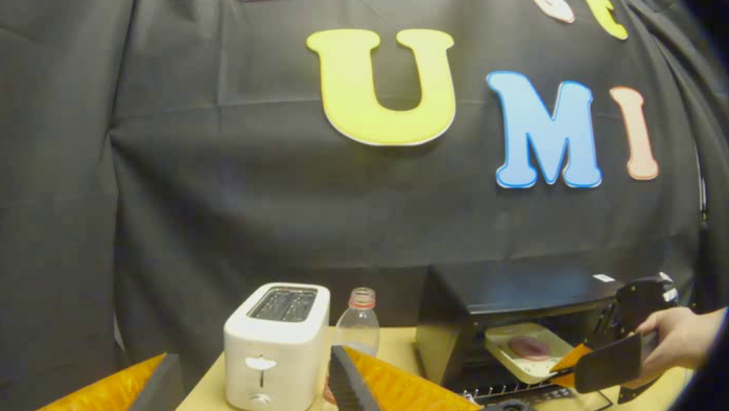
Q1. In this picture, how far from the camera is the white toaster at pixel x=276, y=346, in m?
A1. 0.386 m.

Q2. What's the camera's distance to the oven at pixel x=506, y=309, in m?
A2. 0.423 m.

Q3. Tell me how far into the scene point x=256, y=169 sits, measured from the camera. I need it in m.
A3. 0.715 m.

